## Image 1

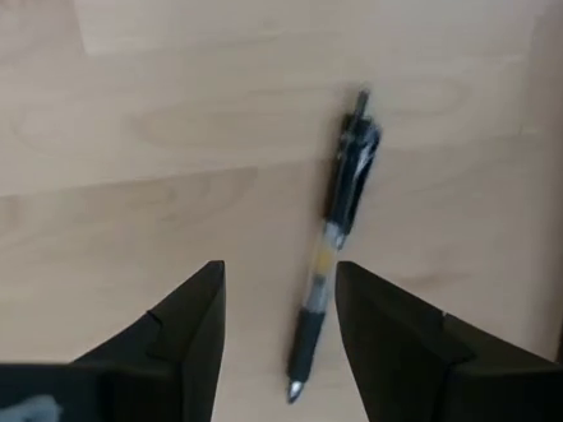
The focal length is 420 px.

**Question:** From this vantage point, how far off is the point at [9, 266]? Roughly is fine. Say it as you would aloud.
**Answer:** sixteen centimetres

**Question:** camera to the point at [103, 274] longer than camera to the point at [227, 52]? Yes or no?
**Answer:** yes

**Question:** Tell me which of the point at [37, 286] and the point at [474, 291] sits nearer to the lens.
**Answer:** the point at [37, 286]

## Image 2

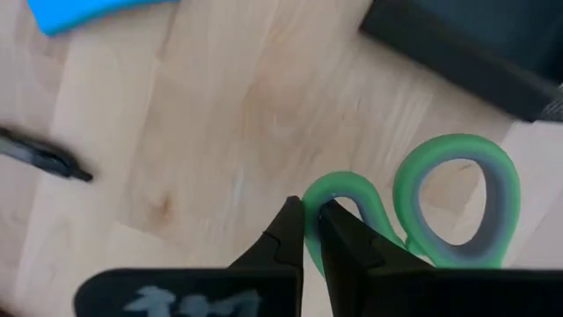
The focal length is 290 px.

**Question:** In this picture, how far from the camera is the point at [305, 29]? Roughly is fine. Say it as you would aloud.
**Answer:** fifteen centimetres

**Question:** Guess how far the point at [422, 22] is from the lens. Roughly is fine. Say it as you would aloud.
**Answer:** fourteen centimetres

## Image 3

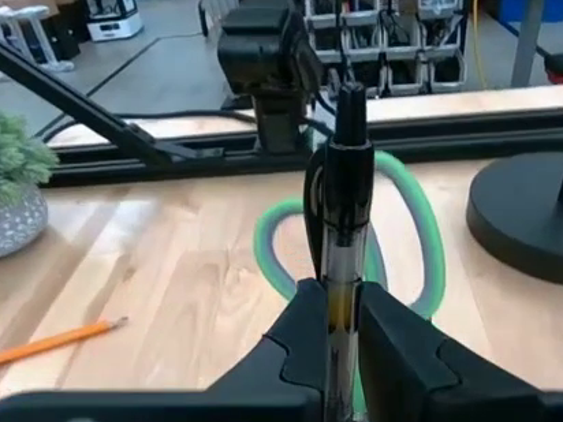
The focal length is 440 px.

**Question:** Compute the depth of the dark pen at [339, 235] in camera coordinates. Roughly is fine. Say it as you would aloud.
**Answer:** nine centimetres

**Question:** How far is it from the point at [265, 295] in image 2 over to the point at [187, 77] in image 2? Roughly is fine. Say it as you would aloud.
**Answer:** fourteen centimetres

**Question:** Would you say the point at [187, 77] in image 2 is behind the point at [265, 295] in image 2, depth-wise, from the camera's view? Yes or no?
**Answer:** yes

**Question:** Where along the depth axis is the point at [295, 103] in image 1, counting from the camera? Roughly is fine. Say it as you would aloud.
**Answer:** sixteen centimetres

